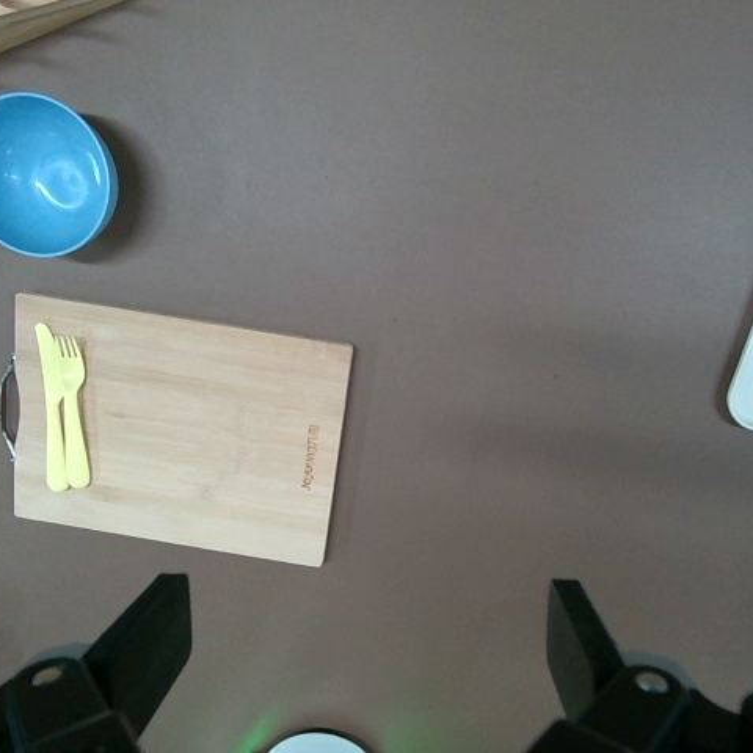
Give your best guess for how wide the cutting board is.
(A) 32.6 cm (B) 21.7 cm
(A)
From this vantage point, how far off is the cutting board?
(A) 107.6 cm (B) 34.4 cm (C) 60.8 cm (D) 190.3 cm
(C)
